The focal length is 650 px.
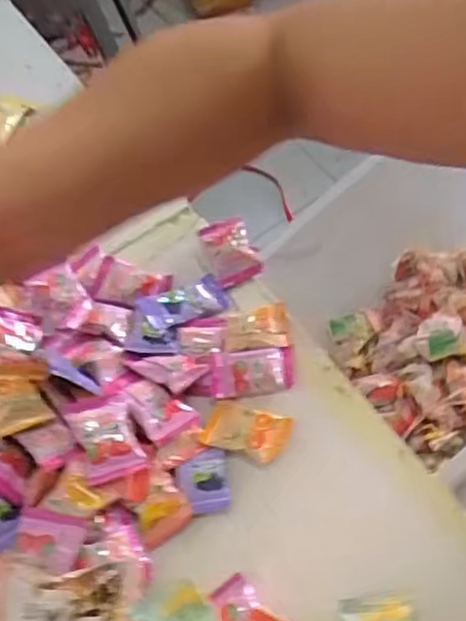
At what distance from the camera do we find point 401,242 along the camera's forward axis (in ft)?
4.17

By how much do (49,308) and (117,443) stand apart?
14.0 cm

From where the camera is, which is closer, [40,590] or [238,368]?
[40,590]

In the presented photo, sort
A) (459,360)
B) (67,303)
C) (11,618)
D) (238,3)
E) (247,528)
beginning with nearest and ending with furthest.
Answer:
(11,618)
(247,528)
(67,303)
(459,360)
(238,3)

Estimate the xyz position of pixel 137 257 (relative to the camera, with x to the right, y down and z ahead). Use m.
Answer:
(-0.066, -0.034, 0.518)

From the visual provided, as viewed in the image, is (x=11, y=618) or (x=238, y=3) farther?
(x=238, y=3)

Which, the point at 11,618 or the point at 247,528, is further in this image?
the point at 247,528

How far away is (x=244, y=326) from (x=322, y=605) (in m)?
0.20

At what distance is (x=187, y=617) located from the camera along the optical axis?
1.104ft

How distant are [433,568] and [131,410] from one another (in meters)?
0.21

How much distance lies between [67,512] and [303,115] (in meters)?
0.26

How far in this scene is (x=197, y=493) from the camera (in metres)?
0.40

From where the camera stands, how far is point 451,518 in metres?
0.35

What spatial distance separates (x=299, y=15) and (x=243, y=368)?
0.20 m

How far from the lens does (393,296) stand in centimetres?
121.3

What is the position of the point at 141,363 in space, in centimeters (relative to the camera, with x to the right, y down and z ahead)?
(-5.7, 3.8, 44.4)

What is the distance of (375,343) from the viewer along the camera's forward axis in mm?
1184

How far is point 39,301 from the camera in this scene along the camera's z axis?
50.4cm

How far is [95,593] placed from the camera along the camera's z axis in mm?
353

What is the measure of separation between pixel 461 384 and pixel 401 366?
109 mm

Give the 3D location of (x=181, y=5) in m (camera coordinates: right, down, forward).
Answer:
(-0.126, -0.879, 2.190)

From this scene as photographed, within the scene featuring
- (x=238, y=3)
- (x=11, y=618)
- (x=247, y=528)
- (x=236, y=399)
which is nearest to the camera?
(x=11, y=618)

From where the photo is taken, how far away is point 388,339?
115.7 cm
